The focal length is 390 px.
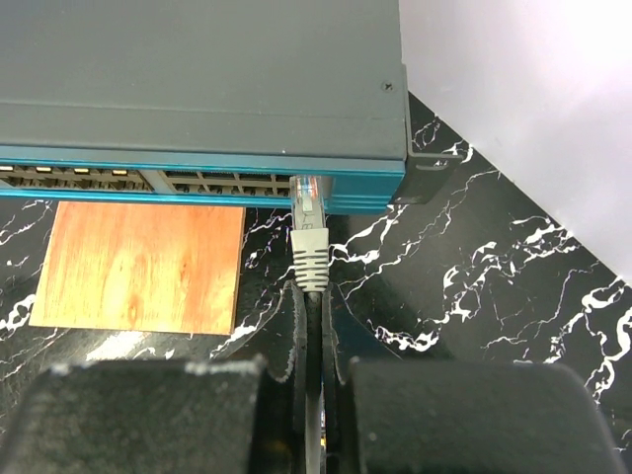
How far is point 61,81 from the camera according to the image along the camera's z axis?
134 mm

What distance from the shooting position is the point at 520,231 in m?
0.431

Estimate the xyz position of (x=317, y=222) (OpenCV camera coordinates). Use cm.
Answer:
(-0.1, -0.6, 13.4)

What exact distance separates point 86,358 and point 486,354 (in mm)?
424

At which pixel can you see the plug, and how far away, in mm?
(309, 232), 132 mm

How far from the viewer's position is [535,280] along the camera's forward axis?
0.415 m

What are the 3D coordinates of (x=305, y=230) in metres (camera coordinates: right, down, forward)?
(-0.005, -0.004, 0.132)

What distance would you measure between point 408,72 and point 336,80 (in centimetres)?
37.7

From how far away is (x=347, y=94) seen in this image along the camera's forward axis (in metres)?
0.139

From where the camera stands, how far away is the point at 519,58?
1.088 ft

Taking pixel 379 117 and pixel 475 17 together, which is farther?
pixel 475 17

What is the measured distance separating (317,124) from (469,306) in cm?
33.8

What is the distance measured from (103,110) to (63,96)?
0.59 inches

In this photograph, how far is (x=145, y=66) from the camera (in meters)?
0.138

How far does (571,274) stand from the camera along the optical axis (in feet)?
1.364

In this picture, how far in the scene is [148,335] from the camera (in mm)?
417

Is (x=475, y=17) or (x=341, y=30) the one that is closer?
(x=341, y=30)

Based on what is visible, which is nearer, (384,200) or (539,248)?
(384,200)
